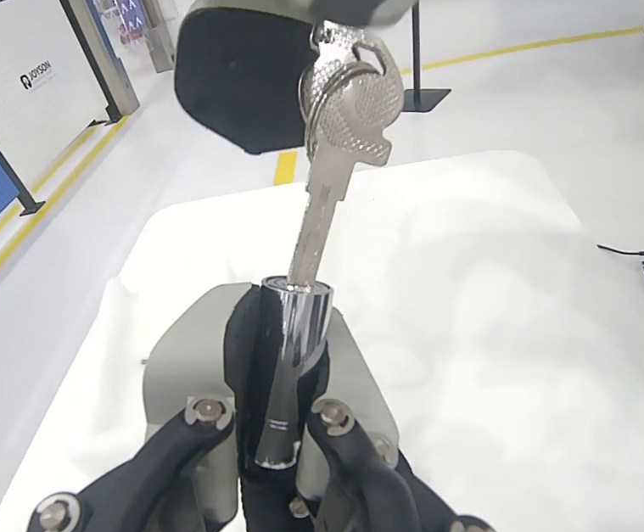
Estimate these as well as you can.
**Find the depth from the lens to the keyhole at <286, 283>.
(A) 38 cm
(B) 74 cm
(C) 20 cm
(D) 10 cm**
D

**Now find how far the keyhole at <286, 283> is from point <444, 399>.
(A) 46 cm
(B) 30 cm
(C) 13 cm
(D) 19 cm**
B

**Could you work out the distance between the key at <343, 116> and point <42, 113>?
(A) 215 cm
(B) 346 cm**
B

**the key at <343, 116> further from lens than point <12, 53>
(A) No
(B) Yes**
A

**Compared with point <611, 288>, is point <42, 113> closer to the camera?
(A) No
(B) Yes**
A

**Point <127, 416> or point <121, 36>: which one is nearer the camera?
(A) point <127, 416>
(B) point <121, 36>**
A

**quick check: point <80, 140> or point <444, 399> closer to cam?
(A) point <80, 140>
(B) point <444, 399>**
B

